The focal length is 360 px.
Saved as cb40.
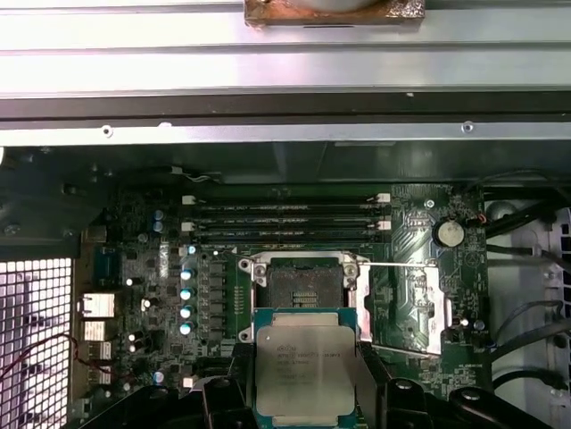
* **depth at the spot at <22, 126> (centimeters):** 13.6
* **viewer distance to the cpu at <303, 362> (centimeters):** 15.1
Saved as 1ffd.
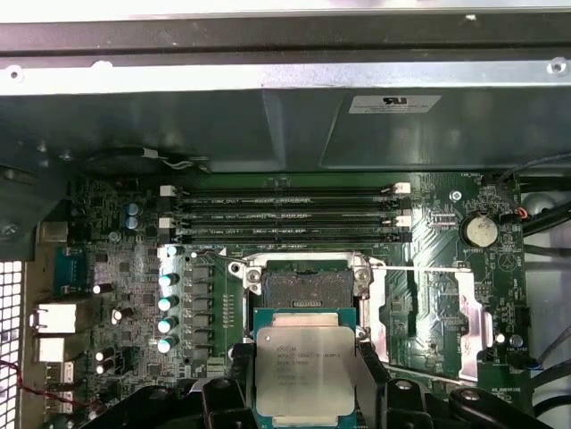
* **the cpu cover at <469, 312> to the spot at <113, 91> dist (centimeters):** 18.9
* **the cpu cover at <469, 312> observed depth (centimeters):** 18.5
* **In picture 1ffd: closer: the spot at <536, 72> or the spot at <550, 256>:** spot at <536, 72>
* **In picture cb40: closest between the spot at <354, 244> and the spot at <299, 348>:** spot at <299, 348>
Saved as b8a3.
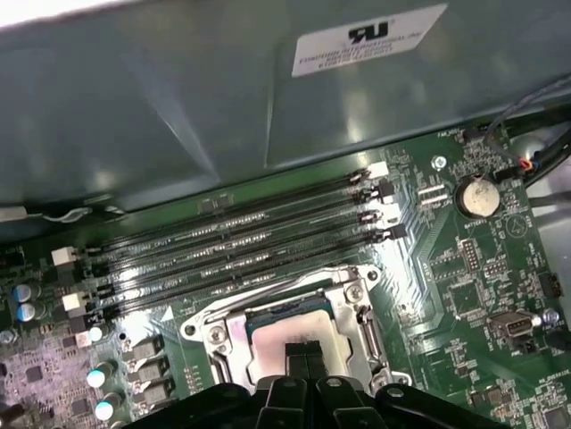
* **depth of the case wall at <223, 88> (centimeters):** 7.7
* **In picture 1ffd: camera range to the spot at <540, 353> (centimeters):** 23.8
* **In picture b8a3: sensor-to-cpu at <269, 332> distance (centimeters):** 16.6
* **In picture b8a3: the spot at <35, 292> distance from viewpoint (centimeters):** 16.3
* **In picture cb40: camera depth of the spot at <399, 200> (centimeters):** 28.0
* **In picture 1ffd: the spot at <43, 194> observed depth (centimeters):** 18.0
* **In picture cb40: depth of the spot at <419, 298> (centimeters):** 27.4
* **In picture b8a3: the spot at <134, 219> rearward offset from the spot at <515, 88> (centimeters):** 2.4
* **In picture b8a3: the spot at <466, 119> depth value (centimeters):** 18.4
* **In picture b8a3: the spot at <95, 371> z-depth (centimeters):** 15.9
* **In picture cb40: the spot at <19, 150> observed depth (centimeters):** 14.3
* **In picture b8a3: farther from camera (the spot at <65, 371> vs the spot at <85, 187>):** spot at <65, 371>
